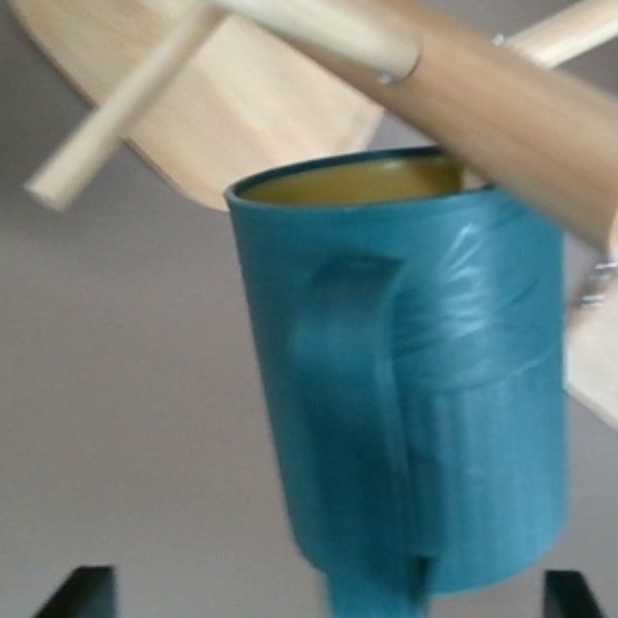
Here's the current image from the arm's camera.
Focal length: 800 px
> distance camera the cup
Use a full sentence.
Seen from the camera, the cup lies at a depth of 6.2 in.
> Let's figure out how wide the cup is. Use a full sentence.
The cup is approximately 2.7 in in width.
> Could you tell me how long the cup is in the real world? Use a full sentence.
End to end, the cup spans about 4.1 in.
